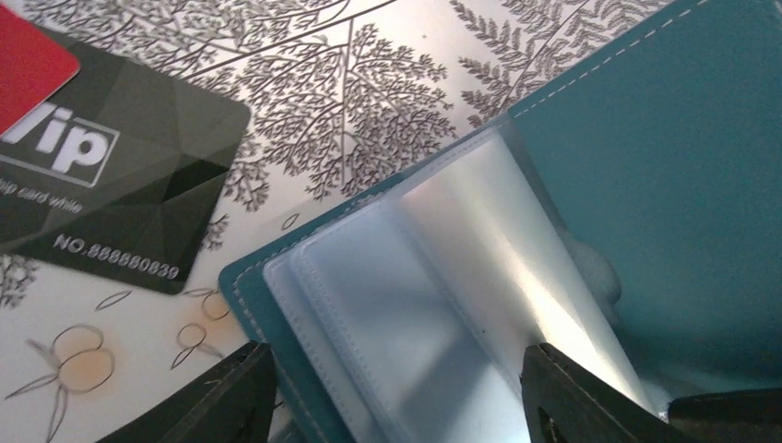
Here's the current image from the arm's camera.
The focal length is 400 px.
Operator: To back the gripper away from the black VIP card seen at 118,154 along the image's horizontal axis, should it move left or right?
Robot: right
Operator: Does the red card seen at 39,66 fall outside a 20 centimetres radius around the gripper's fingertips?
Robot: no
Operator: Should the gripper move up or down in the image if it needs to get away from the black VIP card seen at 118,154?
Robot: down
